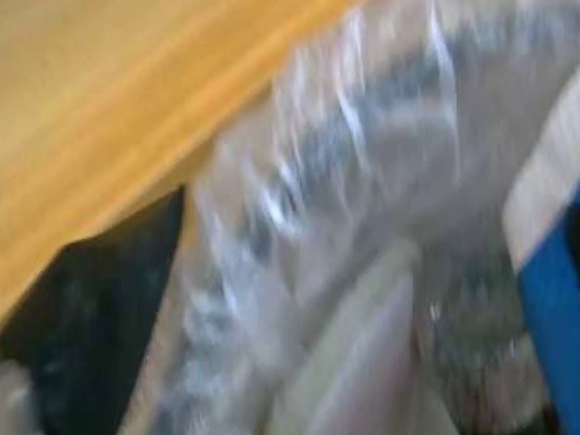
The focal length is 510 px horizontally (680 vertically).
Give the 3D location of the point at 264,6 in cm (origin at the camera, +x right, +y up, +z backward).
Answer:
(-1.6, 10.5, -34.2)

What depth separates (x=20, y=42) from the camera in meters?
0.34

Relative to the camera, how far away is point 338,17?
340 millimetres

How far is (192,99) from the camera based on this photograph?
32.2 centimetres

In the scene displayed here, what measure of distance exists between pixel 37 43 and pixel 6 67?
0.02 meters

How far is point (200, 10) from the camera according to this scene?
341 mm

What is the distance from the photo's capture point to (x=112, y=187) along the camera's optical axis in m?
0.31

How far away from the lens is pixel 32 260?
294 millimetres

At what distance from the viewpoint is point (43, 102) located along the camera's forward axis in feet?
1.06

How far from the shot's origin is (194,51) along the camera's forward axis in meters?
0.33

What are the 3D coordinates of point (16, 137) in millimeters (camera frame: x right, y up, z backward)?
(-161, 35, -315)

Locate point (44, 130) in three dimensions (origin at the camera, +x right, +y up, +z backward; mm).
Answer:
(-145, 39, -317)

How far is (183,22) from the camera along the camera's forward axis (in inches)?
13.32
